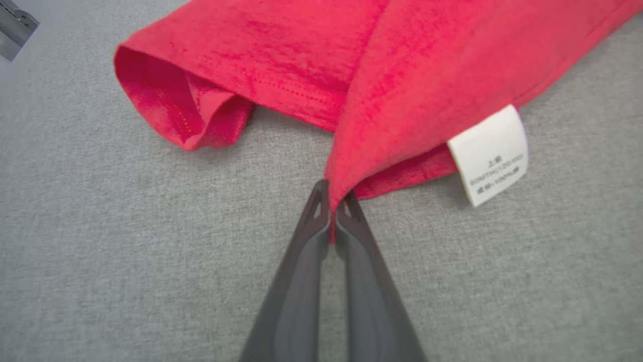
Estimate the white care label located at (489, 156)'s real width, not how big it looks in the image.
2.9 cm.
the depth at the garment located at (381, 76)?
9.5 cm.
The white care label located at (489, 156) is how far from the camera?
9.0 cm.
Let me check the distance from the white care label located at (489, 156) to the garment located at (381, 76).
5.0 cm.
